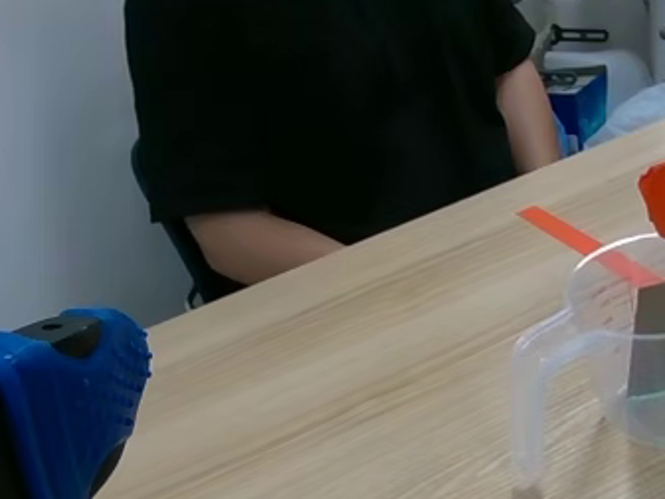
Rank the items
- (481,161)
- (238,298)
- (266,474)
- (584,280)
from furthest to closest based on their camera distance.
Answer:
(481,161) → (238,298) → (266,474) → (584,280)

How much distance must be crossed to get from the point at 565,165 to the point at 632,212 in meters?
0.125

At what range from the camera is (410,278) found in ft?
2.038

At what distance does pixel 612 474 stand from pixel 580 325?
0.081m

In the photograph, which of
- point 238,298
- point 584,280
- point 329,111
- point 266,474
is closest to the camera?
point 584,280

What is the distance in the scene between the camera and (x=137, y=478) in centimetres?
49.2

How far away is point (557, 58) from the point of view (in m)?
2.926

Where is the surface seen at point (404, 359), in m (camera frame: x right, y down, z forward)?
(0.050, 0.075, 0.526)

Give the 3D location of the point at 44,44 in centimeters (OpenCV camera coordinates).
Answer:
(-31.2, -22.2, 88.8)

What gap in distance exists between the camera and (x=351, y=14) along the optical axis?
814 mm

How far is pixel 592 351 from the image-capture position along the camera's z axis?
14.16 inches

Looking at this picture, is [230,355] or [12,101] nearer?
[230,355]

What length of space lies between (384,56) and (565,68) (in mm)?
2173

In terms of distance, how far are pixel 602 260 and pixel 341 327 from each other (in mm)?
229

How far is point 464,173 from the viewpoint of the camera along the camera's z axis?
89.3 cm

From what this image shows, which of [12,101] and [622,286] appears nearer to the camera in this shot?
[622,286]

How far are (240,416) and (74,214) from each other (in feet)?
1.581

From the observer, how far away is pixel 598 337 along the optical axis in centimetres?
34.8

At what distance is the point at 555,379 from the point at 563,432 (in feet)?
0.157

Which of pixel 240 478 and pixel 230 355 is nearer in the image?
pixel 240 478

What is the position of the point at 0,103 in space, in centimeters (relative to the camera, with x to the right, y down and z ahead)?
(-34.1, -14.9, 83.9)

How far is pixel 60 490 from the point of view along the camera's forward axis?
9.7cm

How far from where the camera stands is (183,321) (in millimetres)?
661
